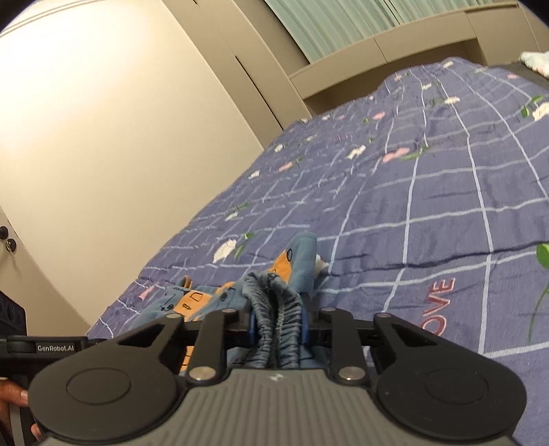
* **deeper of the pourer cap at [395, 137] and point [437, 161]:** No pourer cap visible.
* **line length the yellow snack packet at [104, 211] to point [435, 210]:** Not in the image.
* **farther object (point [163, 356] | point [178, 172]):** Point [178, 172].
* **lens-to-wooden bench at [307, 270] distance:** No wooden bench in this image.
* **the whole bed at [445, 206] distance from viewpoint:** 179 mm.
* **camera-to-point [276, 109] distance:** 1804 mm.
